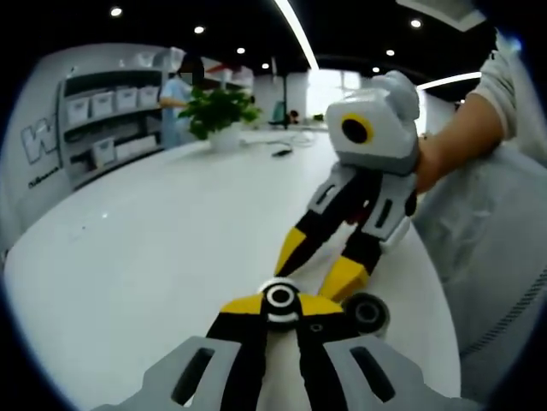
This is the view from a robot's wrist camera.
Is it the spot at pixel (269, 104) or the plant @ (218, 107) that's closer to the camera? Format: JSON
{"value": "plant @ (218, 107)"}
40 cm: is the spot at pixel (208, 235) farther than that from the camera? Format: JSON
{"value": false}
Need the closer of the spot at pixel (147, 337) and the spot at pixel (197, 191) to the camera. Format: JSON
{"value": "spot at pixel (147, 337)"}
Okay, the spot at pixel (201, 214) versus the spot at pixel (257, 81): which one's closer to the camera? Format: JSON
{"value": "spot at pixel (201, 214)"}
